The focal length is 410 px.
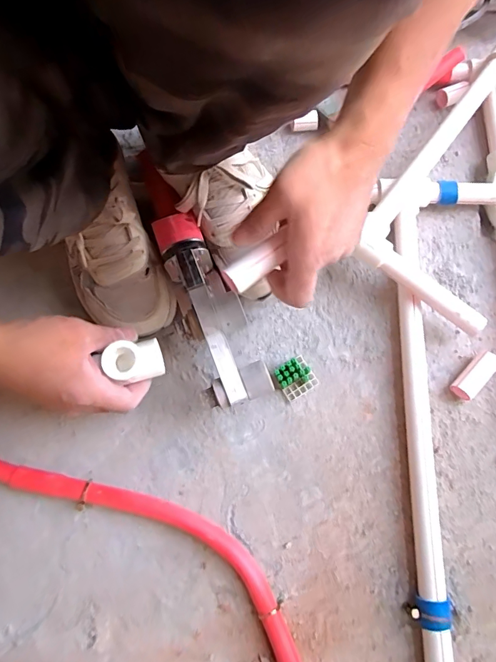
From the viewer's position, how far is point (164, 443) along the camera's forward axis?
1.548ft

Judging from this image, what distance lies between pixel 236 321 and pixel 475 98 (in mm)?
427

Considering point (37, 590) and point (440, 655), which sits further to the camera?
point (37, 590)

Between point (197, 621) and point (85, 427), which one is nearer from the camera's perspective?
point (197, 621)

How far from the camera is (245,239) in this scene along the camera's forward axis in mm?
341

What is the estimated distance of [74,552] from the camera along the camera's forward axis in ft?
1.449

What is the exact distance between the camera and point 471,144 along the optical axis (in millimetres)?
555

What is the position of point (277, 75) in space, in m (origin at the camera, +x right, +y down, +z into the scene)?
(0.012, -0.107, 0.168)

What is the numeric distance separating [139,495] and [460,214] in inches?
20.36

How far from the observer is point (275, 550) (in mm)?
437

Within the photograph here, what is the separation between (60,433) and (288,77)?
1.451ft

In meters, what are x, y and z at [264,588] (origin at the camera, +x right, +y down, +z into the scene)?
(0.017, 0.256, 0.416)

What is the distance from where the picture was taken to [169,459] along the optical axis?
46.7cm

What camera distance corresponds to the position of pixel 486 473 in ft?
1.457

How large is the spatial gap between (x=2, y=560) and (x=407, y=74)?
0.592m

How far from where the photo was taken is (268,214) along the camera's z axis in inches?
12.40

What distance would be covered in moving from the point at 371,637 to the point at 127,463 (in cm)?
30.3

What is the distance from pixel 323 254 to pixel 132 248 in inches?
8.83

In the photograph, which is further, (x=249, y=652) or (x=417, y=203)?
(x=417, y=203)

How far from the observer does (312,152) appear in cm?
30.4

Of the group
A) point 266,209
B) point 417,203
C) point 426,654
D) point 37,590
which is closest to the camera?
point 266,209

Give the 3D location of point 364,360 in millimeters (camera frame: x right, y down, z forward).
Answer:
(139, 35, 487)

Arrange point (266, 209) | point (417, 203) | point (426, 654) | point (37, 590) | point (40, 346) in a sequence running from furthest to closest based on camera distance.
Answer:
point (417, 203) → point (37, 590) → point (426, 654) → point (40, 346) → point (266, 209)
